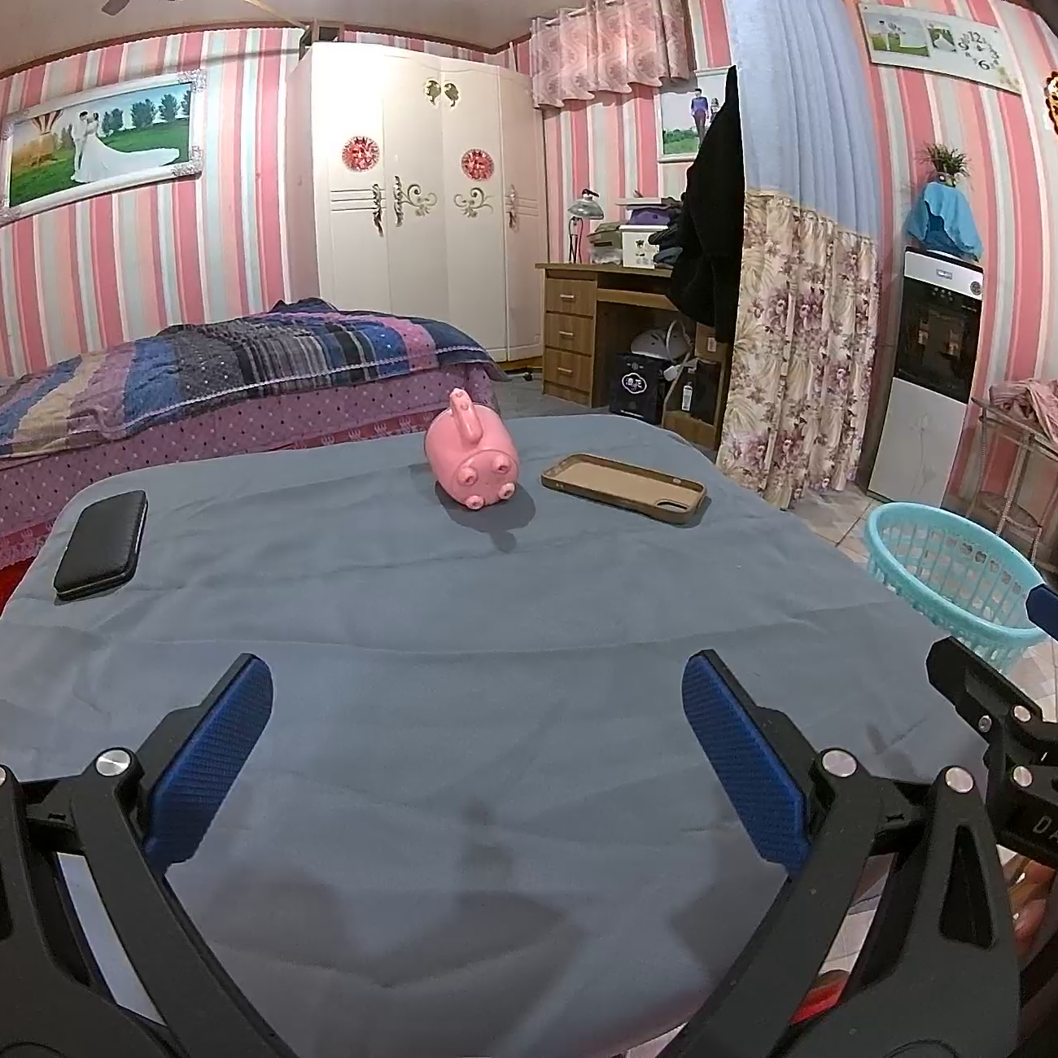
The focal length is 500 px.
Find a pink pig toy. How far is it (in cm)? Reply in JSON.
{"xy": [472, 456], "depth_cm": 40.9}
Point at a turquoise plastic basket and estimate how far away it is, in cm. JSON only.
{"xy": [902, 538], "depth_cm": 42.3}
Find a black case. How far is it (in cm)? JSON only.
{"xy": [101, 556], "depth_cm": 34.2}
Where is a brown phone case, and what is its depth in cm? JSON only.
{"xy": [666, 497], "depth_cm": 43.8}
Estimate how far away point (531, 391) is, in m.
2.785
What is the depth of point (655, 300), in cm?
194.7
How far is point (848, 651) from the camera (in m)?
0.253
